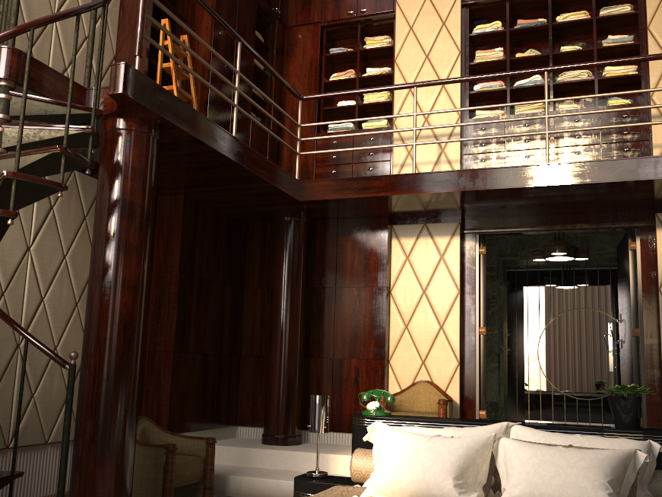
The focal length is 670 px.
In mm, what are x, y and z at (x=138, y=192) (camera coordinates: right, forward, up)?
(-1034, 3656, 302)

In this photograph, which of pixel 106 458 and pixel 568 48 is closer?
pixel 106 458

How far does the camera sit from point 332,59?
6632 millimetres

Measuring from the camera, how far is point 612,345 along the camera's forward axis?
22.3 ft

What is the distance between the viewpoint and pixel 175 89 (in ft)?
15.6

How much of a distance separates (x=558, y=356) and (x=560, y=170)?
2924mm

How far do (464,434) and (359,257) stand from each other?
299 cm

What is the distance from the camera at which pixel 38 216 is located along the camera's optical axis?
4214mm

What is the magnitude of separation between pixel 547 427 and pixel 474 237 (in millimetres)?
2822

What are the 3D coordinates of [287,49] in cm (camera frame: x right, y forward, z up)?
(-42, 661, 193)

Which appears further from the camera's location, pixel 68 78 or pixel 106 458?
pixel 68 78

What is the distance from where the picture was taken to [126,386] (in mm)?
3487

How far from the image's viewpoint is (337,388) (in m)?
5.67

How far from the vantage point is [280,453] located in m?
5.06

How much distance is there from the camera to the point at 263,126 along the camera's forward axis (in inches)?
193

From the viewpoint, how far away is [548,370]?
22.9ft

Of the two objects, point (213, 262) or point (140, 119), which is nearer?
point (140, 119)

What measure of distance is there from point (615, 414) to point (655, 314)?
2.38m

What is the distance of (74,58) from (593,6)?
4394mm

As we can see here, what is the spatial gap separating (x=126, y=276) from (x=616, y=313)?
5.20 m

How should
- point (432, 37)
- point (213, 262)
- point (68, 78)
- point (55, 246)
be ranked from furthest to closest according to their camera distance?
point (432, 37), point (213, 262), point (55, 246), point (68, 78)

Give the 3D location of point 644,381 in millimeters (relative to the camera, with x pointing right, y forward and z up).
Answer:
(2388, 5058, -1012)

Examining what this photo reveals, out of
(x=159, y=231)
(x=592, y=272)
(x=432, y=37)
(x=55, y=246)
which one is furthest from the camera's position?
(x=592, y=272)
